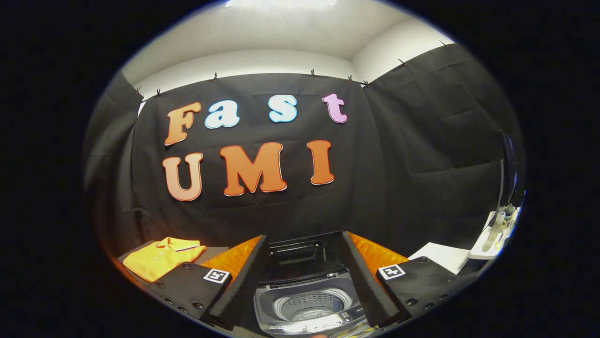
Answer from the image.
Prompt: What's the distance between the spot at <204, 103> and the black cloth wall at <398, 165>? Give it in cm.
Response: Roughly 153.4 centimeters.

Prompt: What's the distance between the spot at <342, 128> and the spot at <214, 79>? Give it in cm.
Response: Roughly 116.3 centimeters.

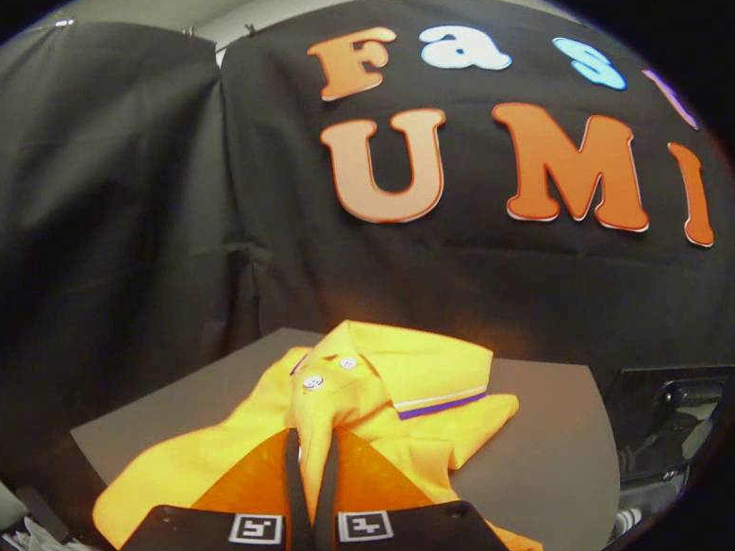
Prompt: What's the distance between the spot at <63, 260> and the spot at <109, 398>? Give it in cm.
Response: Roughly 40.9 centimeters.

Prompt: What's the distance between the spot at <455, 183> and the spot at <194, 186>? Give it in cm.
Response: Roughly 68.0 centimeters.

